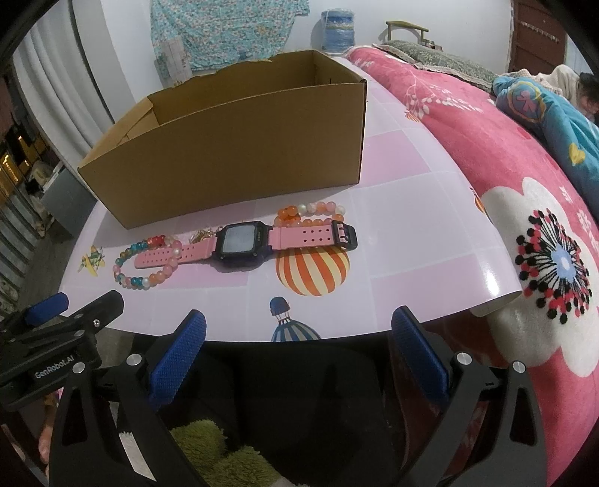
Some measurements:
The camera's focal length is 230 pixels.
1. Which one is less deep in the scene, pixel (273, 152) or pixel (436, 109)? Tell me briefly.
Pixel (273, 152) is the nearer one.
2. In this picture, how far from the camera is the open cardboard box @ (231, 168) (cm)? Tell me briefly.
19.8 cm or so.
3. Tell me the distance from the camera to the pink table @ (412, 239). (Unit: cm) Tell me briefly.
Roughly 18.4 cm.
